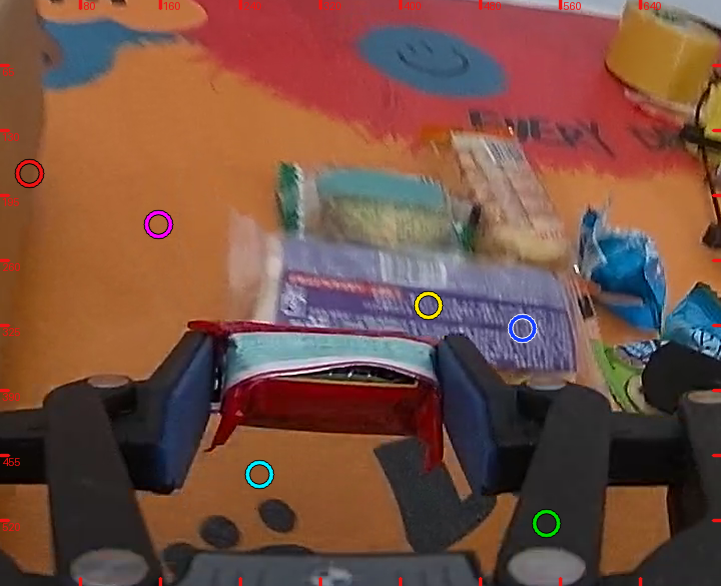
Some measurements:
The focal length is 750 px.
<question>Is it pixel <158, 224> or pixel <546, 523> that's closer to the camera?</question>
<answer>Pixel <546, 523></answer>
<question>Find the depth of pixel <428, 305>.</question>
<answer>Approximately 9.5 inches</answer>
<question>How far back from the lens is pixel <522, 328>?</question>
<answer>Approximately 9.7 inches</answer>
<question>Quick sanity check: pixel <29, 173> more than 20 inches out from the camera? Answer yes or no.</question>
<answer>No</answer>
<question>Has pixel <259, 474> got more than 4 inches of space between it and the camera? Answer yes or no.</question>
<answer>Yes</answer>
